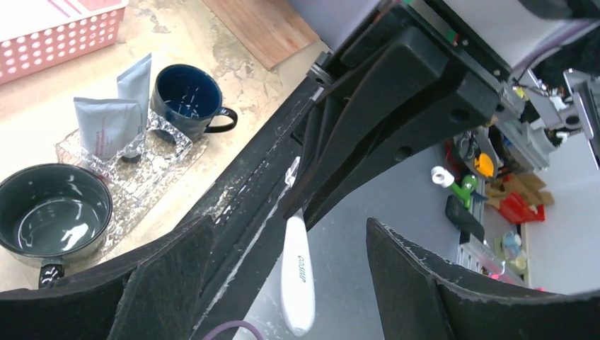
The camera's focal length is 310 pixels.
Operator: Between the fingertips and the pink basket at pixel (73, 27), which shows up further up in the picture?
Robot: the pink basket at pixel (73, 27)
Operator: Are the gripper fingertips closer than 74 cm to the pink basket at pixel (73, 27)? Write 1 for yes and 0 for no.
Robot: 1
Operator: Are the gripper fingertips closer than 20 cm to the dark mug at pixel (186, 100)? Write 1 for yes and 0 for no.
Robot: 0
